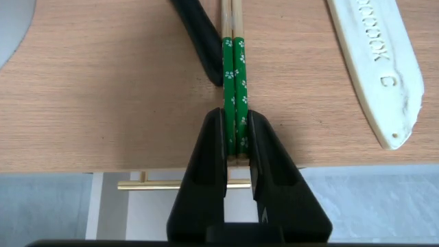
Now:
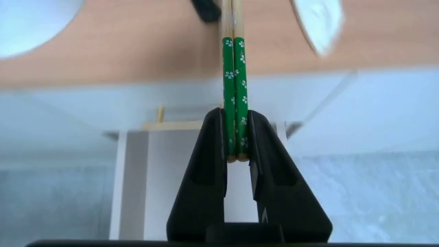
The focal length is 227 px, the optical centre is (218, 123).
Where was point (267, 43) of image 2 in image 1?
[307, 111]
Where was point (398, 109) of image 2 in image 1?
[437, 167]
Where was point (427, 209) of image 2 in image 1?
[421, 232]
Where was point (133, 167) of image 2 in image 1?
[111, 207]
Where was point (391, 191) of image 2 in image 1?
[386, 213]
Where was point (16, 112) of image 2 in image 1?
out of view
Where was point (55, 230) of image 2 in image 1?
out of view
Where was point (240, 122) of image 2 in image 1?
on the gripper
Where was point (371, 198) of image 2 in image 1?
[366, 220]
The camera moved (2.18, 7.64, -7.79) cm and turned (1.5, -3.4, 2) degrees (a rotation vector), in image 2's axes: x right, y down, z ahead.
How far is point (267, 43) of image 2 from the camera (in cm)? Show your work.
In image 1: (307, 111)
Lens distortion: small
Without the rotation = (307, 111) rotated by (-1.5, 3.4, -2) degrees = (322, 113)
Disparity in y = 113 - 43 = 70 px
Pixels from centre = 113 - 123 = -10 px
Depth = (focal length · move down - pixels from centre · move ahead) / disparity = (227 · 7.64 - (-10) · (-7.79)) / 70 = (1734.28 - 77.9) / 70 = 1656.38 / 70 = 23.7 cm
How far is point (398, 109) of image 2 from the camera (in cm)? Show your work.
In image 1: (437, 167)
Lens distortion: small
Without the rotation = (437, 167) rotated by (-1.5, 3.4, -2) degrees = (468, 168)
Disparity in x = 468 - 398 = 70 px
Pixels from centre = 468 - 218 = 250 px
Depth = (focal length · move right - pixels from centre · move ahead) / disparity = (227 · 2.18 - 250 · (-7.79)) / 70 = (494.86 - (-1947.5)) / 70 = 2442.36 / 70 = 34.9 cm
